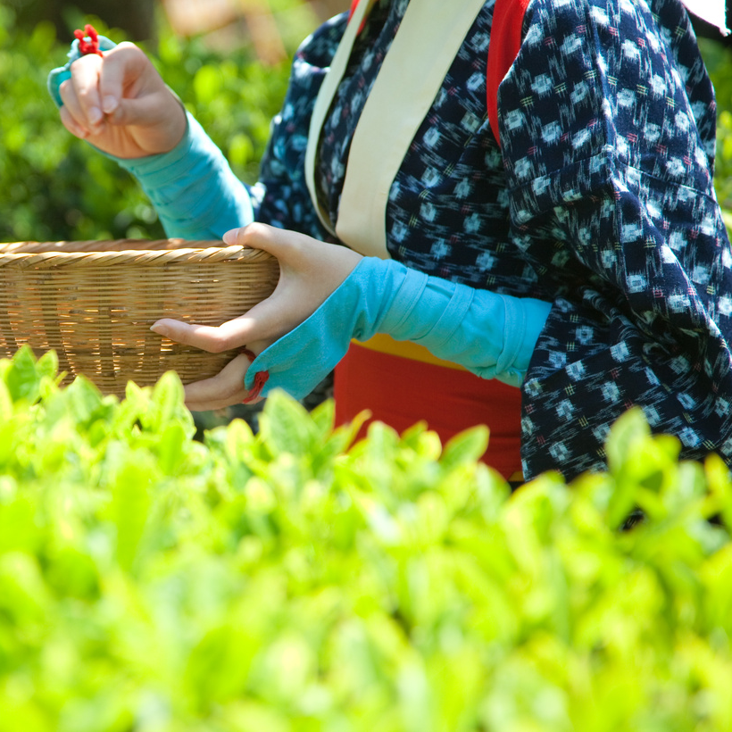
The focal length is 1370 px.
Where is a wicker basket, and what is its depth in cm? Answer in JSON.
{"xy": [95, 304], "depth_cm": 113.7}
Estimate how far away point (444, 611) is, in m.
0.792
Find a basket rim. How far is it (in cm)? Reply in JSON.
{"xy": [89, 254], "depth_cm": 111.0}
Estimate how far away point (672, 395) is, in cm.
112.0
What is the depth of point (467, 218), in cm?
122.5
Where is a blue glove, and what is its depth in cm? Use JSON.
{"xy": [406, 318], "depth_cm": 116.8}
